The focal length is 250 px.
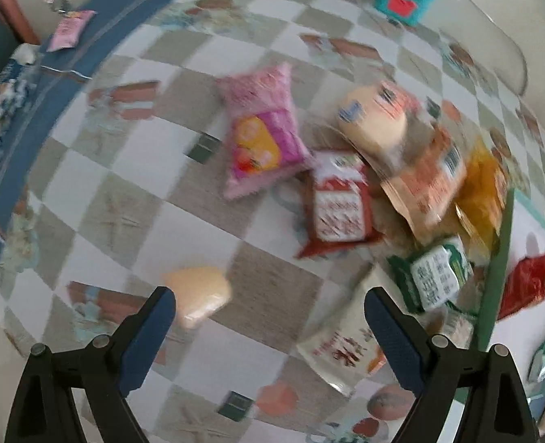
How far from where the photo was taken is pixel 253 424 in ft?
0.469

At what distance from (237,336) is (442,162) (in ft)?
0.643

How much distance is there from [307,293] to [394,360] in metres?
0.098

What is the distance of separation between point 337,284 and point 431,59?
0.319 meters

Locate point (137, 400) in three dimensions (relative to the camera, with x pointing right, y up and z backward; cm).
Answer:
(-10.7, -14.4, -13.9)

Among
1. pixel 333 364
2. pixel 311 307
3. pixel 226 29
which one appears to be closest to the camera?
pixel 333 364

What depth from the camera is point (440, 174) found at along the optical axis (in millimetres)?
149

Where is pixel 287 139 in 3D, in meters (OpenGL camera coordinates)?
(0.010, 0.051, -0.149)

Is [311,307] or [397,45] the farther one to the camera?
[397,45]

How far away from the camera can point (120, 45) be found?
0.206m

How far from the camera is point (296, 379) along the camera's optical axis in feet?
0.511

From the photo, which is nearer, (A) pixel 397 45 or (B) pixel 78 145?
(B) pixel 78 145

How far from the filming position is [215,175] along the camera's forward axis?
0.595ft

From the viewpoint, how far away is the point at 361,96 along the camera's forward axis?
0.511 ft

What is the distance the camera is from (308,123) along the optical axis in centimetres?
19.5

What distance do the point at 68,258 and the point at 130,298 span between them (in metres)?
0.073

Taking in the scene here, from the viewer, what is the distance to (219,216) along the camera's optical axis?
17.6 cm

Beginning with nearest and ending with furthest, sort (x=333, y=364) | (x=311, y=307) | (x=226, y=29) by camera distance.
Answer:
(x=333, y=364) → (x=311, y=307) → (x=226, y=29)

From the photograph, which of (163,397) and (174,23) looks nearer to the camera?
(163,397)

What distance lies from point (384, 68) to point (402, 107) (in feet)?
0.345

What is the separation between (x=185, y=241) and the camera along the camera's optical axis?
171 millimetres

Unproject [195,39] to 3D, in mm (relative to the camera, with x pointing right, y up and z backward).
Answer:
(-84, 199, -210)
